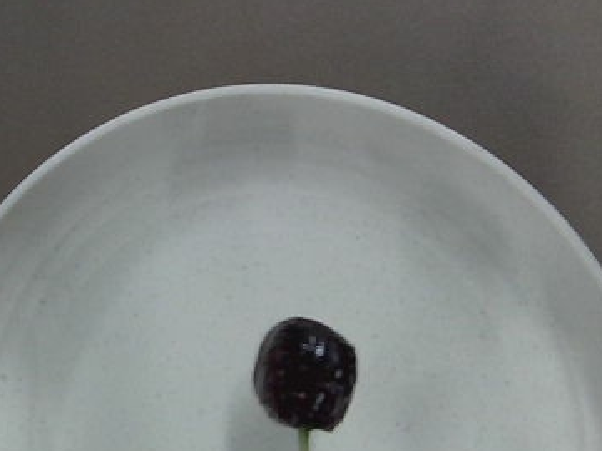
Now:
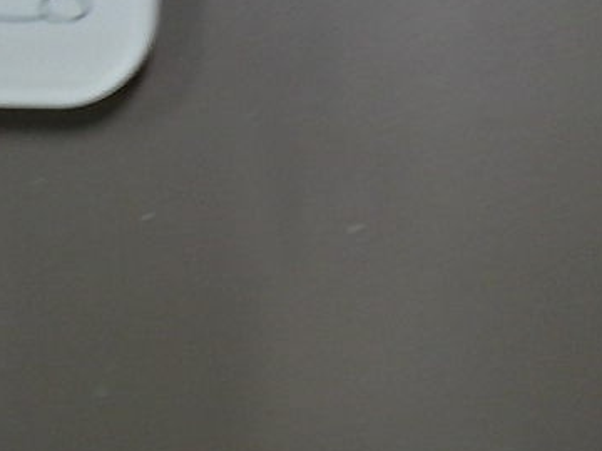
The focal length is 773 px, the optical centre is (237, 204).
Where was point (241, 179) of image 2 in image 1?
out of view
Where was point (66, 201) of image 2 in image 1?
out of view
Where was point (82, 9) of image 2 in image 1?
out of view
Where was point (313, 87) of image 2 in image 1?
out of view
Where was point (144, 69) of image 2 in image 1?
out of view
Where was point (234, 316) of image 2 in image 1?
out of view
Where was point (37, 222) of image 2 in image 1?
out of view
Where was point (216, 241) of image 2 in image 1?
out of view
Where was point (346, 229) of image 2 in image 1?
out of view
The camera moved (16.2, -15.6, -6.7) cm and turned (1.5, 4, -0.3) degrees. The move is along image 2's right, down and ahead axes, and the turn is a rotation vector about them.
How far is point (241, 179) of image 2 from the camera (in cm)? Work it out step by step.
In image 1: out of view, so can't triangulate
Estimated depth ≈ 29.5 cm
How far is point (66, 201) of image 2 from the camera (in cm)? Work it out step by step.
In image 1: out of view, so can't triangulate
Estimated depth ≈ 29.9 cm
